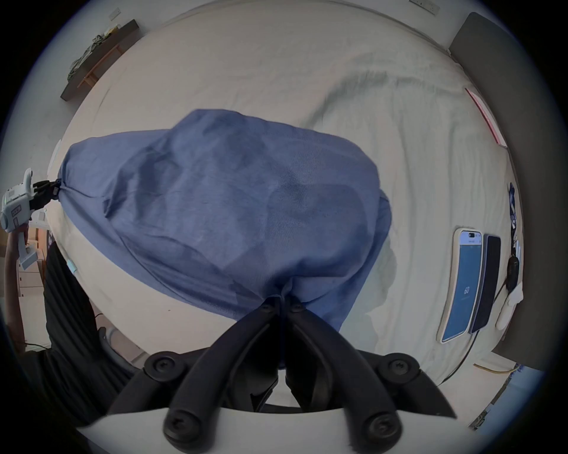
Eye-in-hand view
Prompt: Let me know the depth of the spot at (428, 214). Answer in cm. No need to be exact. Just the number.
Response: 14

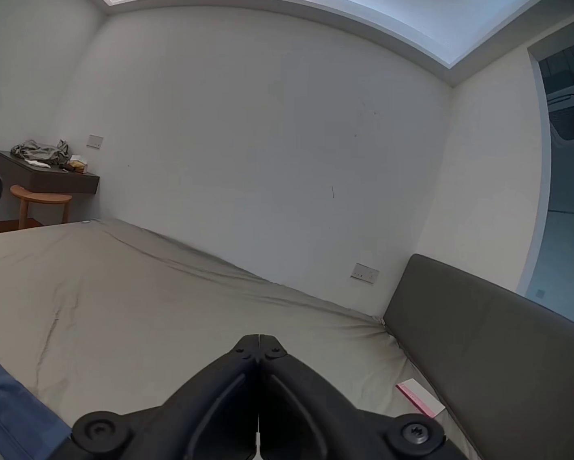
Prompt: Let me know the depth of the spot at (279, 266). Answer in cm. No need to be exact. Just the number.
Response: 140

